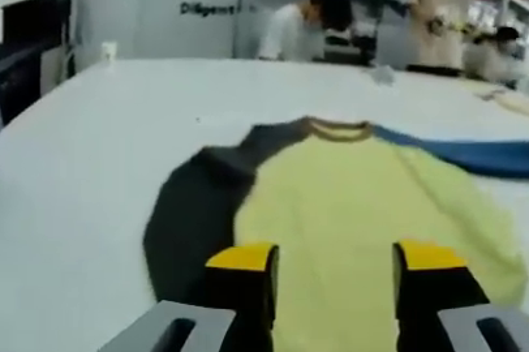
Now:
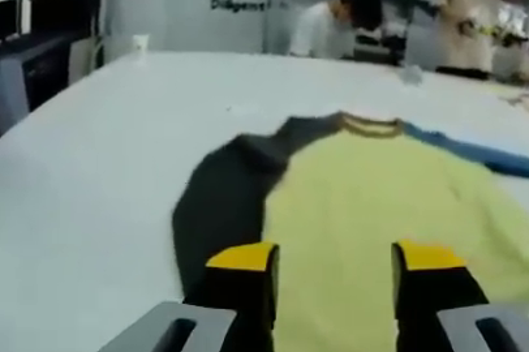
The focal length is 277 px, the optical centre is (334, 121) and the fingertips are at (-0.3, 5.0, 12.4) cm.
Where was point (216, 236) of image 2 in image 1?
[188, 255]
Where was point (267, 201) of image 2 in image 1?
[237, 215]
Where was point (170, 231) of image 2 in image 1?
[142, 250]
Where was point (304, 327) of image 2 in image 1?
[286, 346]
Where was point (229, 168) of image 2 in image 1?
[196, 183]
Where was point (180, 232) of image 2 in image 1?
[152, 251]
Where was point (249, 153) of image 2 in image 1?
[215, 165]
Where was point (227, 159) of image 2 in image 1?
[193, 173]
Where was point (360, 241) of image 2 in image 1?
[335, 252]
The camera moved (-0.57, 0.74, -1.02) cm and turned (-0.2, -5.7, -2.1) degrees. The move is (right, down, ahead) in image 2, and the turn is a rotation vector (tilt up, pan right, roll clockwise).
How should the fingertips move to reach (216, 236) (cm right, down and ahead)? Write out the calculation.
Match in image 1: (188, 255)
Lens distortion: too large to triangulate
Depth ≈ 22.8 cm
Right of the camera ≈ -11.1 cm
Down from the camera ≈ 10.8 cm
From the fingertips = (right, down, depth) - fingertips = (-11.1, 10.8, 22.8) - (-0.3, 5.0, 12.4) = (-10.8, 5.8, 10.4) cm
Would closing now pinch that exact spot? no
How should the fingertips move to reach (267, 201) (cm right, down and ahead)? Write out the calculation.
Match in image 1: (237, 215)
Lens distortion: too large to triangulate
Depth ≈ 28.3 cm
Right of the camera ≈ -7.2 cm
Down from the camera ≈ 8.6 cm
From the fingertips = (right, down, depth) - fingertips = (-7.2, 8.6, 28.3) - (-0.3, 5.0, 12.4) = (-6.9, 3.6, 15.9) cm
Would closing now pinch that exact spot? no
